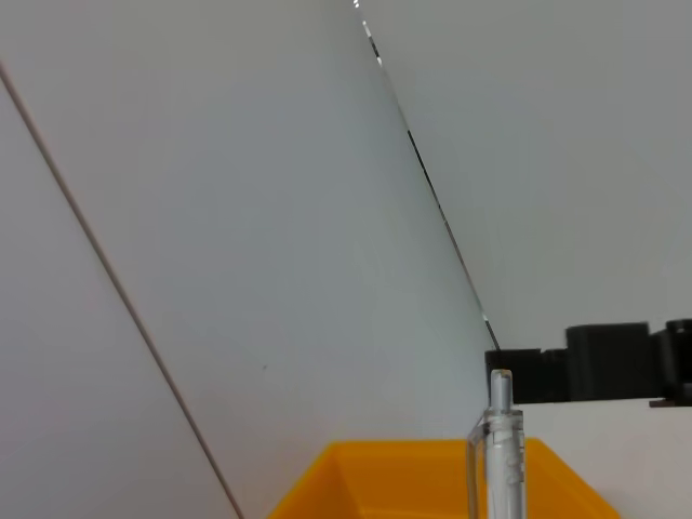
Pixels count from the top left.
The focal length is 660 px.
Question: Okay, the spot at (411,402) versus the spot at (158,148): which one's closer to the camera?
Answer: the spot at (158,148)

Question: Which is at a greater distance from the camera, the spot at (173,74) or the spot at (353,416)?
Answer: the spot at (353,416)

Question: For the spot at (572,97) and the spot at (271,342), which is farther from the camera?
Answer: the spot at (572,97)

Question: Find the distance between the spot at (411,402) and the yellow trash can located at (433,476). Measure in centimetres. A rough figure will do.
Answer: 16cm

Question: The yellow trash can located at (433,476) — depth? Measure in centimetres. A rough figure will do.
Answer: 48cm

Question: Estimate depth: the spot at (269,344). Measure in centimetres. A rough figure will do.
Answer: 51cm

